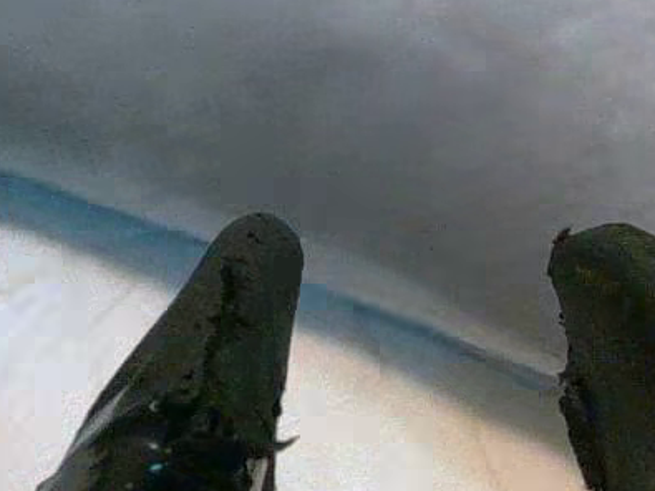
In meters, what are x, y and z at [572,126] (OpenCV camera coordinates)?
(0.062, -0.030, 0.165)

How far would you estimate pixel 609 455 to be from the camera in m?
0.08

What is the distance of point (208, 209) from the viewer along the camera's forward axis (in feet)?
0.71

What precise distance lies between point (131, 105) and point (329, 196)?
6.6 centimetres

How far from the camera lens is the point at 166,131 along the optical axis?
203 mm

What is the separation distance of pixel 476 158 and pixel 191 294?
0.11m

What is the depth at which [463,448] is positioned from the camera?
23.5 cm

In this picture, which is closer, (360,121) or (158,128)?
(360,121)

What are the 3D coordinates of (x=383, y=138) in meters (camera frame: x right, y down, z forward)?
(0.015, -0.029, 0.179)

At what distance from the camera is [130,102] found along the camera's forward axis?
0.20 meters

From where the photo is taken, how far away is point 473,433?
0.24 meters

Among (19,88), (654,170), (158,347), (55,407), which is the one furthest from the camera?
(55,407)

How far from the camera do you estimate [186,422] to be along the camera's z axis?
0.06 m

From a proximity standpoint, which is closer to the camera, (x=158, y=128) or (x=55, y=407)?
(x=158, y=128)

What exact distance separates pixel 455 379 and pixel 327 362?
4.7cm

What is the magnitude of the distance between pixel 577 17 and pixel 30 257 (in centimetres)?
22.0

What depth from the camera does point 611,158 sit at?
0.533 ft

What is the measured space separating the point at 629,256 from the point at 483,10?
112mm

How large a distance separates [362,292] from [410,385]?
52 mm

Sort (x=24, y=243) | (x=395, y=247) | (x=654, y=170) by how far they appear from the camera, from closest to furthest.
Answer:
1. (x=654, y=170)
2. (x=395, y=247)
3. (x=24, y=243)

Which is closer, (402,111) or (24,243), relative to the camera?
(402,111)

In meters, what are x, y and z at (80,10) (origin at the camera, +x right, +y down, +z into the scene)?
(-0.072, -0.069, 0.199)

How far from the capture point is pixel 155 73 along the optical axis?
0.646ft
